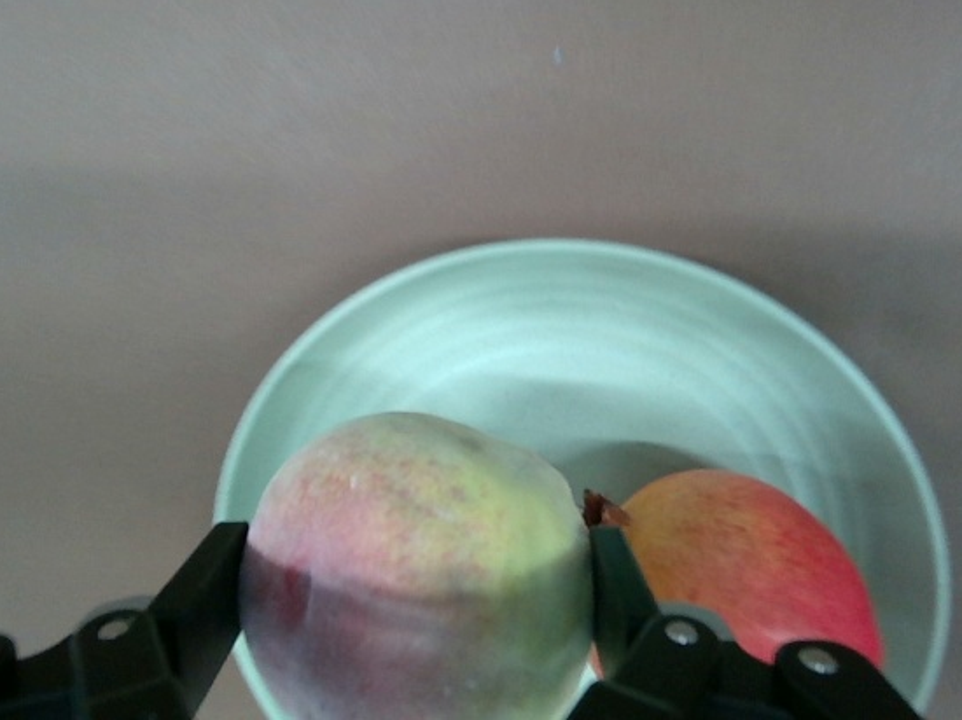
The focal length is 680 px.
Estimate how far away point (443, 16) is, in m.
0.211
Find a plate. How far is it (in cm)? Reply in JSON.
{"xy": [630, 362], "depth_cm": 21.6}
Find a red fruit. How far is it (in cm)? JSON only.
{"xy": [723, 544], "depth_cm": 18.1}
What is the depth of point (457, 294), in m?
0.212
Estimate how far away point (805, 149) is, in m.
0.202
